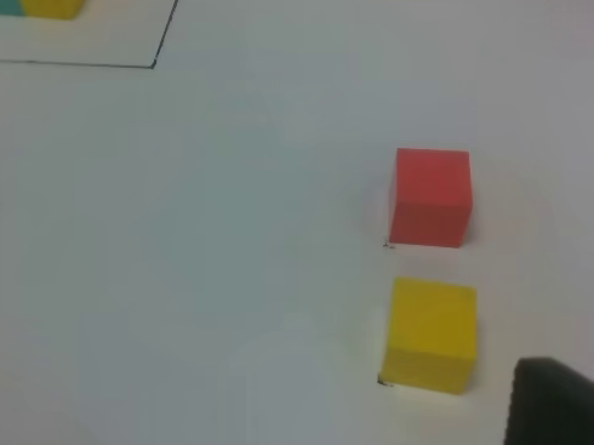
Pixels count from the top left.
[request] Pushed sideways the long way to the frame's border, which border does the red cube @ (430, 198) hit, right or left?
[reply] Left.
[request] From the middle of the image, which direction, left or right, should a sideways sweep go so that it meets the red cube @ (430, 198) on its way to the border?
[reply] Right.
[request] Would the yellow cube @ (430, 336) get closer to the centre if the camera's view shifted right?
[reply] Yes.
